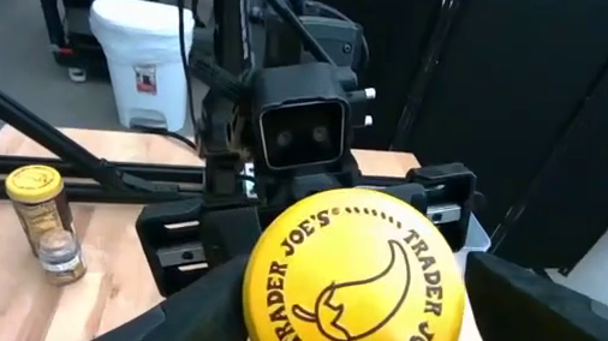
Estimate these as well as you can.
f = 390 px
> With x increasing rightward, is the step dx from the image centre to the gold-lidded spice jar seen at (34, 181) positive?
A. no
B. yes
A. no
> In a top-to-bottom list of what's in the photo, would the gold-lidded spice jar be placed ahead of the lid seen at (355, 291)?
A. no
B. yes
B. yes
> Which of the lid or the gold-lidded spice jar would a right-to-left scan of the image pass over first?
A. the gold-lidded spice jar
B. the lid
B. the lid
> With only the camera's flash as light, would the lid receive less flash light than the gold-lidded spice jar?
A. yes
B. no
B. no
